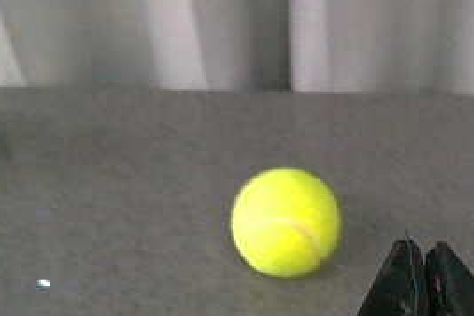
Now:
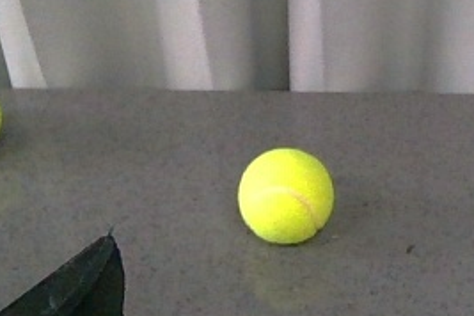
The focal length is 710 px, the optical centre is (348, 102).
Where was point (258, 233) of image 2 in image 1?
[254, 265]
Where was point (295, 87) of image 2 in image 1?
[297, 87]
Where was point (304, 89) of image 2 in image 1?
[307, 89]
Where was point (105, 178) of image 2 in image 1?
[86, 194]
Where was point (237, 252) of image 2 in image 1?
[230, 286]
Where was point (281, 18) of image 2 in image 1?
[282, 12]
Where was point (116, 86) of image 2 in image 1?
[102, 84]
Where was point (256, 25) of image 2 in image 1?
[255, 20]
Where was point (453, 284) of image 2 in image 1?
out of view
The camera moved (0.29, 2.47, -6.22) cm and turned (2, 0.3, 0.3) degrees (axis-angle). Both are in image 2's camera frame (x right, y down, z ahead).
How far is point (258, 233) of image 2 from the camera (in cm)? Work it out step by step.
Match in image 1: (254, 265)
Lens distortion: small
Without the rotation = (254, 265) rotated by (-2, -0.3, -0.3) degrees = (250, 292)
Parallax in y = 292 - 233 = 59 px
Pixels from centre = 292 - 102 = 190 px
Depth = (focal length * move down - pixels from centre * move ahead) / parallax = (710 * 2.47 - 190 * (-6.22)) / 59 = (1753.7 - (-1181.8)) / 59 = 2935.5 / 59 = 49.8 cm
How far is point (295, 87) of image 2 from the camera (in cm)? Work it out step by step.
Match in image 1: (297, 87)
Lens distortion: small
Without the rotation = (297, 87) rotated by (-2, -0.3, -0.3) degrees = (293, 112)
Parallax in y = 112 - 87 = 25 px
Pixels from centre = 112 - 102 = 10 px
Depth = (focal length * move down - pixels from centre * move ahead) / parallax = (710 * 2.47 - 10 * (-6.22)) / 25 = (1753.7 - (-62.2)) / 25 = 1815.9 / 25 = 72.6 cm
